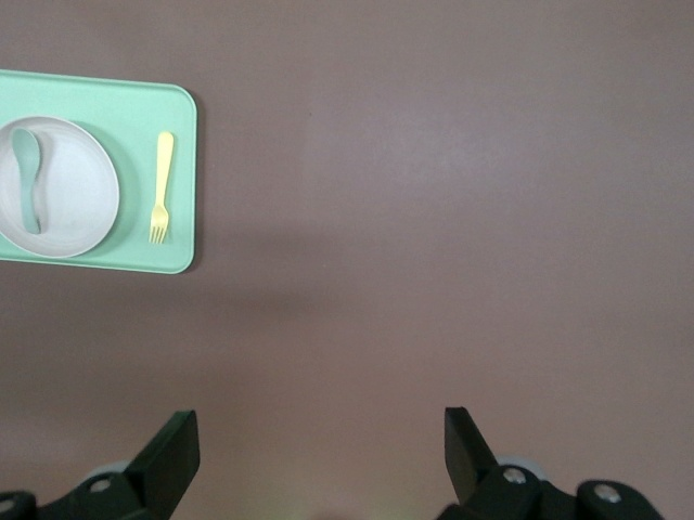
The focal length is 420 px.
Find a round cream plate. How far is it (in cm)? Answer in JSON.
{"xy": [77, 195], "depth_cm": 60.4}
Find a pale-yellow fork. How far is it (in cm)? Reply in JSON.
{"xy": [163, 185], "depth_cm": 59.9}
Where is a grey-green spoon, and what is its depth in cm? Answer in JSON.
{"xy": [26, 179], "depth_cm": 59.6}
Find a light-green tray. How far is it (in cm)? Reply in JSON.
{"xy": [142, 255], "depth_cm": 62.0}
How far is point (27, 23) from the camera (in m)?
0.57
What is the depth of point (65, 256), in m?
0.61
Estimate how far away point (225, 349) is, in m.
0.65
